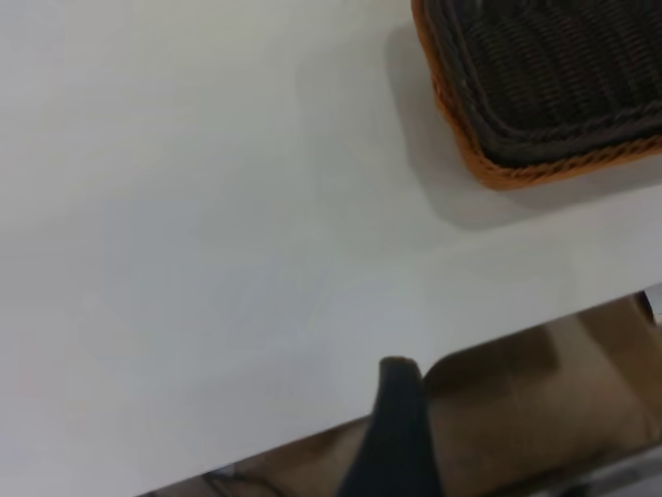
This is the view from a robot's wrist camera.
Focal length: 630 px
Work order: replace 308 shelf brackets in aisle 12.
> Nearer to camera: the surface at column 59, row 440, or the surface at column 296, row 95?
The surface at column 59, row 440.
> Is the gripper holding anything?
No, it doesn't appear to be holding anything.
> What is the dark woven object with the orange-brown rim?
It is a basket.
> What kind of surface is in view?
A smooth white tabletop.
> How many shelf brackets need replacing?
The work order calls for 308 shelf brackets to be replaced.
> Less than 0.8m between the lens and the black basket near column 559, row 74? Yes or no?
Yes.
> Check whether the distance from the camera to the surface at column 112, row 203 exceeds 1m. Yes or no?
No.
